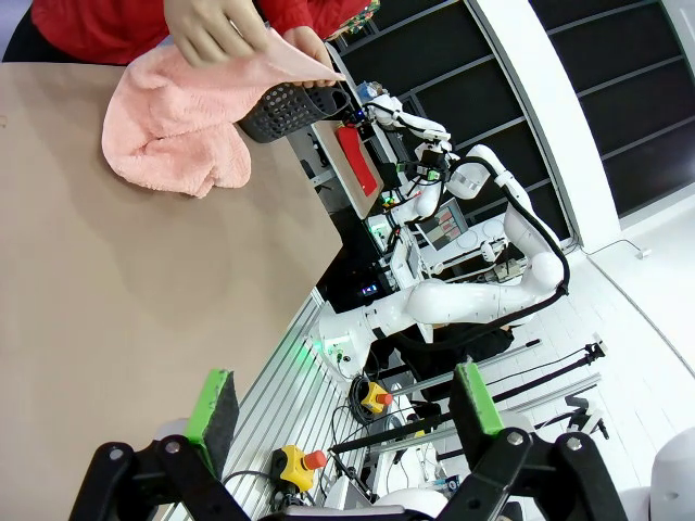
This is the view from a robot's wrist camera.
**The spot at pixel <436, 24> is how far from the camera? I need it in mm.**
4059mm, roughly.

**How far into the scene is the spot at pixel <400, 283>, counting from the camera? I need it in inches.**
Around 87.6in.

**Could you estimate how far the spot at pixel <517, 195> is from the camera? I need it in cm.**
101.8cm, roughly.

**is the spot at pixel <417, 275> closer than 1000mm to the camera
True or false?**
false

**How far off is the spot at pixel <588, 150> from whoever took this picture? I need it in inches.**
Roughly 157.2in.

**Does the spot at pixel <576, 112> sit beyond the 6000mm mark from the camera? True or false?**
false

